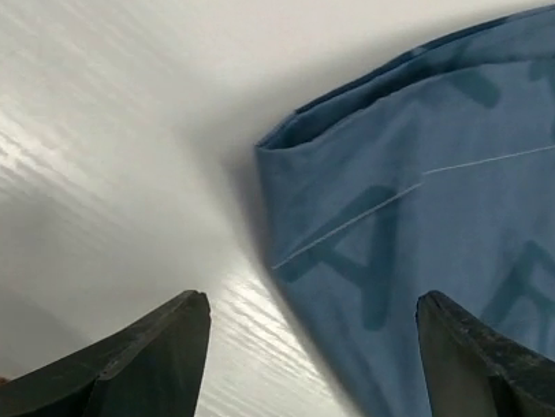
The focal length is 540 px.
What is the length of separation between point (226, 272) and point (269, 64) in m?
0.084

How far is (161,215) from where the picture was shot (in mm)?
197

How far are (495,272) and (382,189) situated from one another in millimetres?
84

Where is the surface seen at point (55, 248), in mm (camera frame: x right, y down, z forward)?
(-72, 13, 182)

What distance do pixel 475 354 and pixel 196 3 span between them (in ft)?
0.547

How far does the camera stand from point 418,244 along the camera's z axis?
0.245m

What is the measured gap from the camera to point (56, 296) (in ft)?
0.595

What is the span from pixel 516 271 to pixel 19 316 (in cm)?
23.1

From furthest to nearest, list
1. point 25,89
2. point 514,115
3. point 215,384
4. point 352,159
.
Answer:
point 514,115
point 352,159
point 215,384
point 25,89

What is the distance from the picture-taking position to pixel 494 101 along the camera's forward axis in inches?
10.65

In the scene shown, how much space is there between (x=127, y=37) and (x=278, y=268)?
100 mm

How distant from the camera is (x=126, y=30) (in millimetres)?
195

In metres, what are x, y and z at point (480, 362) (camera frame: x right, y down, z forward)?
(0.035, 0.027, 0.089)

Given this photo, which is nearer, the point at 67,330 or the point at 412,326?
the point at 67,330

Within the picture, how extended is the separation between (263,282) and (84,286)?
65 mm

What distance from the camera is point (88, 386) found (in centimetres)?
8.5

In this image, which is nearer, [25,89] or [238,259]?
[25,89]

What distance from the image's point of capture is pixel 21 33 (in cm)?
18.1

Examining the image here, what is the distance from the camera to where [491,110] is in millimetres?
269

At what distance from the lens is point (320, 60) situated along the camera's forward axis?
0.229 meters

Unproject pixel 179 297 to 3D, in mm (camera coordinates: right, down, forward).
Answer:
(-25, 23, 143)

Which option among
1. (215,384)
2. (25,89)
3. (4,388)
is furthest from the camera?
(215,384)
